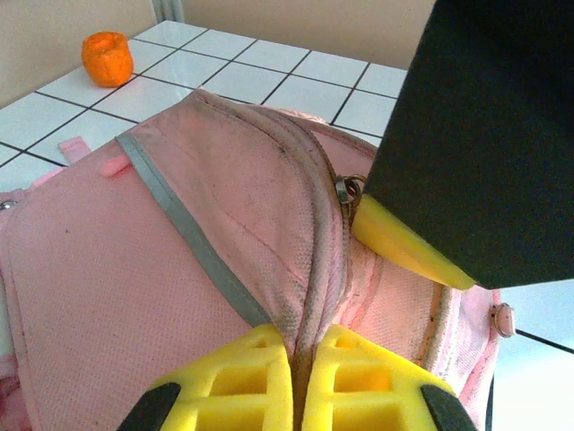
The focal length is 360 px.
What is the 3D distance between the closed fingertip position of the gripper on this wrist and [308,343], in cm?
1.5

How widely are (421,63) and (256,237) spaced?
7.0cm

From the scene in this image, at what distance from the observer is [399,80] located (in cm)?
52.8

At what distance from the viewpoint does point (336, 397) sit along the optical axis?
0.199ft

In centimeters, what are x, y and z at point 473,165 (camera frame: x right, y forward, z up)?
(3.3, 6.1, 0.9)

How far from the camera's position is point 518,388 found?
24.0cm

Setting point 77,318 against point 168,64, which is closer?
point 77,318

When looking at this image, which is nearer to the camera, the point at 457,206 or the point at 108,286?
the point at 457,206

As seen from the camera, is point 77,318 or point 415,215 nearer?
point 415,215

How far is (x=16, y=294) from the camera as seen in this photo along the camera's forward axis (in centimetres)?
14.5

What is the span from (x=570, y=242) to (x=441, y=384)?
3.4 cm

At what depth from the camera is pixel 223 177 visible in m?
0.132

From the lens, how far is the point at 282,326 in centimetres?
8.8

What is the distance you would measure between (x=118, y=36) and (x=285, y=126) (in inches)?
18.75

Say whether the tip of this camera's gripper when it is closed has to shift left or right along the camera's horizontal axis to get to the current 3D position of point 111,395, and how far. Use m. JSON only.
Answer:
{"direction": "left", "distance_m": 0.058}

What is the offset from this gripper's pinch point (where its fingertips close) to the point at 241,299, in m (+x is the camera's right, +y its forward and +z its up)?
(-0.015, 0.019, 0.008)

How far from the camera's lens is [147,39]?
608mm

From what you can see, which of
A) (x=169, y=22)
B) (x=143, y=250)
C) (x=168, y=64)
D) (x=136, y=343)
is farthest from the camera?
(x=169, y=22)

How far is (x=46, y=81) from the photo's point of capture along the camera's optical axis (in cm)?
52.8

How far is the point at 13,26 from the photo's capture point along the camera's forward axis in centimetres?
47.3

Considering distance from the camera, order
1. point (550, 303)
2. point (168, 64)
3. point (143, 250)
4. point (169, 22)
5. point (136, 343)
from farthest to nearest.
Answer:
point (169, 22) → point (168, 64) → point (550, 303) → point (143, 250) → point (136, 343)

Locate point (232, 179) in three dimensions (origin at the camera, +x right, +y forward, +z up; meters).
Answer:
(-0.019, 0.129, 0.014)

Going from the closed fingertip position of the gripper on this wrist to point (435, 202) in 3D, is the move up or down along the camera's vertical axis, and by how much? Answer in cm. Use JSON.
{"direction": "up", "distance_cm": 3.7}

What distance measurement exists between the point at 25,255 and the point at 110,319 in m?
0.060

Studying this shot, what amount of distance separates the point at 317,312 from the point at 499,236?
1.69 inches

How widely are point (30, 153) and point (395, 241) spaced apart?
0.451m

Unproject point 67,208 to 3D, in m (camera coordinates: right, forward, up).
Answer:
(-0.102, 0.165, 0.004)
